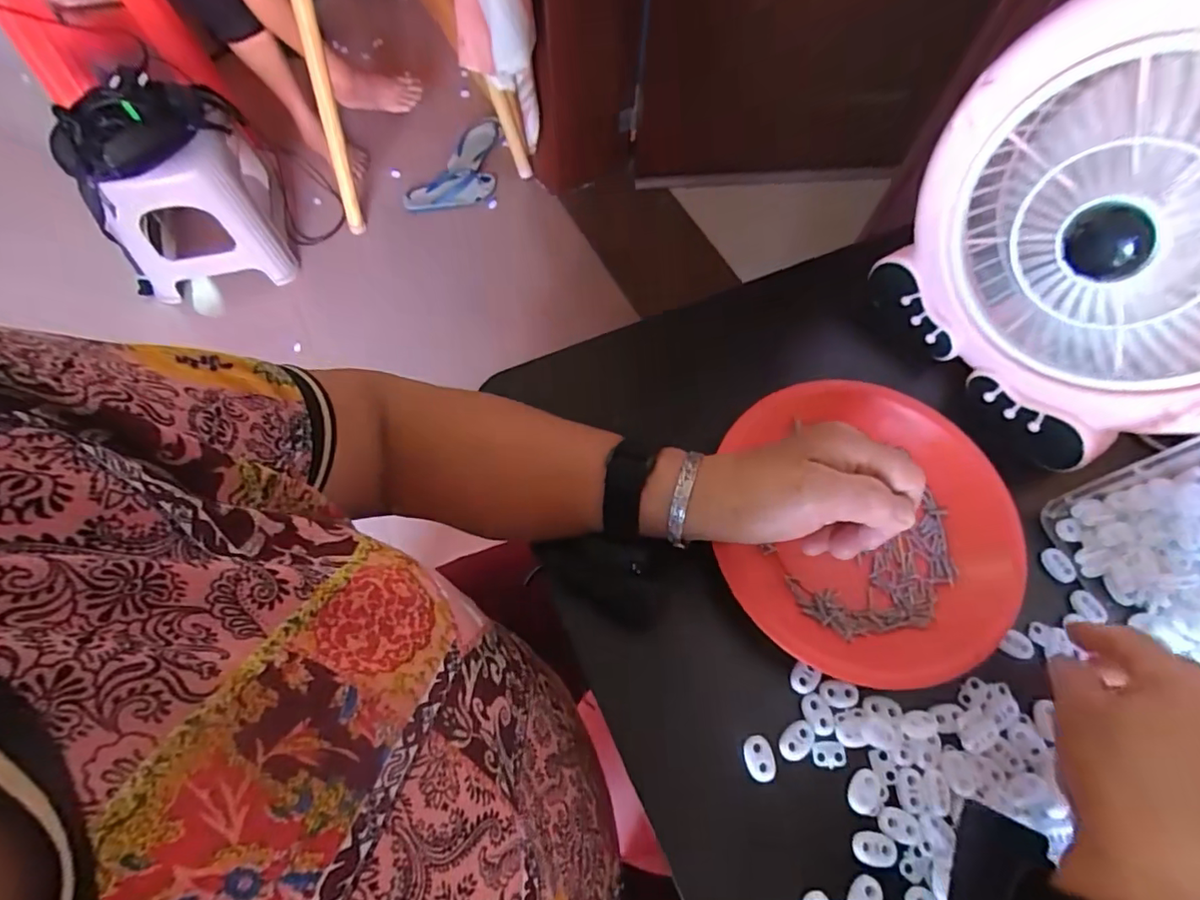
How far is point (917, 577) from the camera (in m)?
0.365
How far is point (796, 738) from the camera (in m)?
0.329
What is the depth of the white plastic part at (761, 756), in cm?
32.6
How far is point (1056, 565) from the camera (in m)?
0.378
